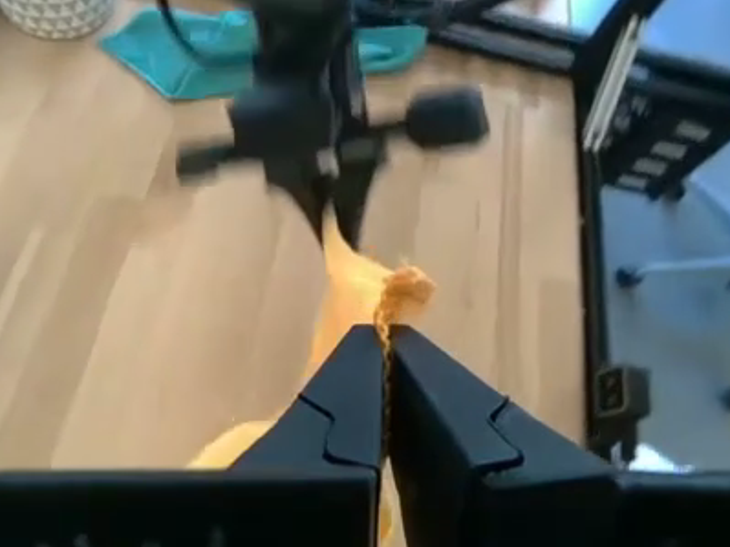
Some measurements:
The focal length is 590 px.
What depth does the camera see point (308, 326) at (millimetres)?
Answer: 573
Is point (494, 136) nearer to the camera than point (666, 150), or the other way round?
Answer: point (494, 136)
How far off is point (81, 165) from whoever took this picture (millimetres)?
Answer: 589
